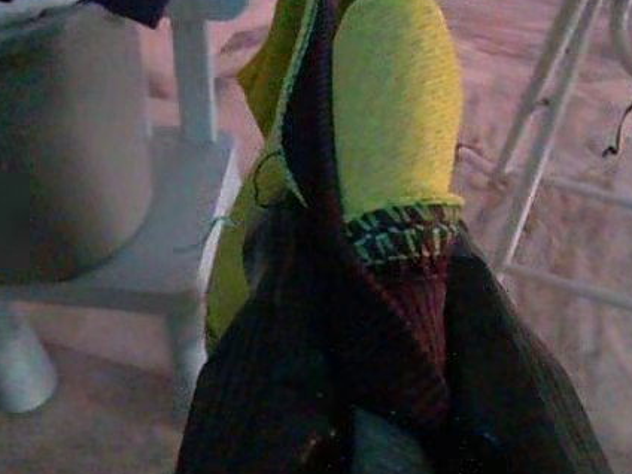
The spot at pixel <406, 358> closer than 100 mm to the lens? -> Yes
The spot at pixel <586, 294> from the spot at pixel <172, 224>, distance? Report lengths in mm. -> 578 mm
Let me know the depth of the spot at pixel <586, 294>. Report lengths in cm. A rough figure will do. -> 86 cm
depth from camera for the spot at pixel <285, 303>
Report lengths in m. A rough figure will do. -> 0.06 m
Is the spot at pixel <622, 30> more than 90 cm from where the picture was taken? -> No
